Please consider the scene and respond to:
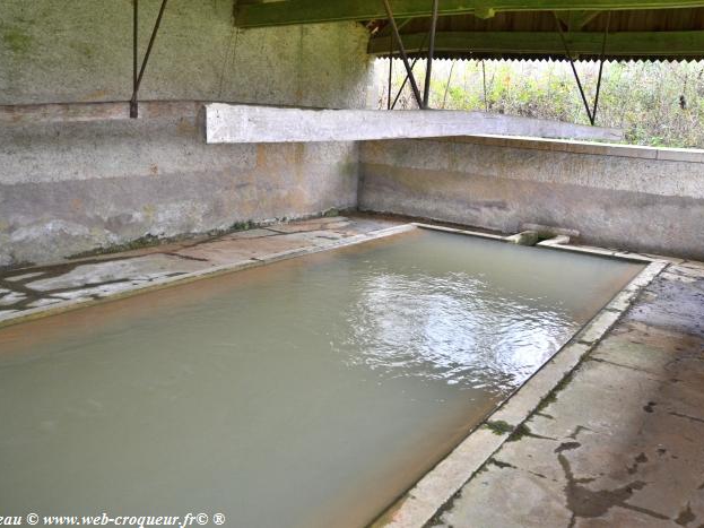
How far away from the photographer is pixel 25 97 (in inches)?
243

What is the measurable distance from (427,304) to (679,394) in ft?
7.60

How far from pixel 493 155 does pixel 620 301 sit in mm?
3924

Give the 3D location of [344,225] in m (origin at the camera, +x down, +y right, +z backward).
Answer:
(-0.58, -0.12, -9.50)

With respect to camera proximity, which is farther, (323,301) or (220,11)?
(220,11)

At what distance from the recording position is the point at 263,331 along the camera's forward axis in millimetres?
5093

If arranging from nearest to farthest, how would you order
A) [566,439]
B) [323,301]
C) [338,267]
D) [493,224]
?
[566,439] → [323,301] → [338,267] → [493,224]

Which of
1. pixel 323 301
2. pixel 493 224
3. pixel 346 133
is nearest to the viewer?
pixel 346 133

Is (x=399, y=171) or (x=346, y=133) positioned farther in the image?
(x=399, y=171)

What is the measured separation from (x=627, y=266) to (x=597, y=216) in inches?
45.4

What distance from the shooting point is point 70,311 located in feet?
17.0

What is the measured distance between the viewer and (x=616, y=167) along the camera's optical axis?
28.4ft

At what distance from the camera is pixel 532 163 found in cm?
927

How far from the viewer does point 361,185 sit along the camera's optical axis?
11.0 m

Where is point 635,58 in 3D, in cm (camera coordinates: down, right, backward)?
(-299, 412, -926)

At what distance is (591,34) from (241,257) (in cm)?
584

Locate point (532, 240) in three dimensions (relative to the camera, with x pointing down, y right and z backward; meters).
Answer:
(-0.34, 2.61, -9.18)

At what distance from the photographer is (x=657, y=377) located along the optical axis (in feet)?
14.9

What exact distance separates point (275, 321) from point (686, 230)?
594cm

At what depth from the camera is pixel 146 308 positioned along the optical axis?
17.7 ft

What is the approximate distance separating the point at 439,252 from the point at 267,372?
426cm

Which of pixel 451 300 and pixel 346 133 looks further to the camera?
pixel 451 300

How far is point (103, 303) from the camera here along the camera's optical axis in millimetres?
5414
